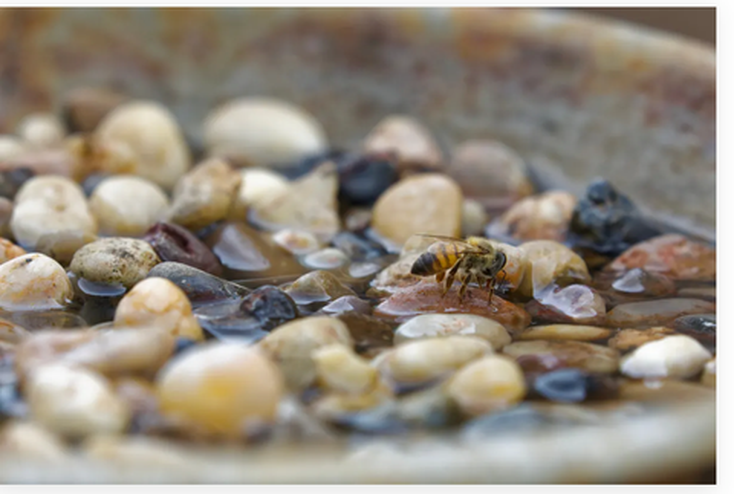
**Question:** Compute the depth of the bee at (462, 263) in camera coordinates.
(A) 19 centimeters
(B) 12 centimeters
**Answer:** (A) 19 centimeters

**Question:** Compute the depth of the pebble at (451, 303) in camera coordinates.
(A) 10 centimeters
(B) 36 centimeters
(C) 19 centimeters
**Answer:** (C) 19 centimeters

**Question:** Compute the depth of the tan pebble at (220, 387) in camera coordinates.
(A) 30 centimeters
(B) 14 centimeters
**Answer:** (B) 14 centimeters

